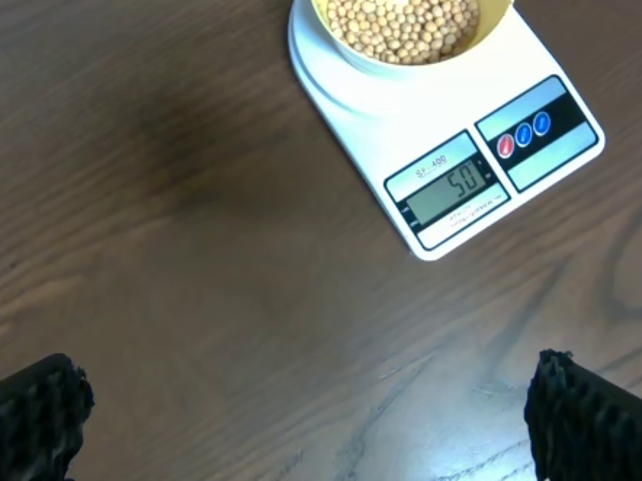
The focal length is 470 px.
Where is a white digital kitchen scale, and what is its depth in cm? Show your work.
Pixel: (461, 141)
Endpoints: (339, 142), (523, 21)
Size in the image = √((523 - 339)² + (142 - 21)²) = 220 px
True size ≈ 15.2 cm
Distance = focal length × true size / size in the image = 470 × 15.2 / 220 = 32.5 cm
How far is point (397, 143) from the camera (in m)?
0.312
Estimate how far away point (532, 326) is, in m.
0.310
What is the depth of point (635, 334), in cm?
30.6
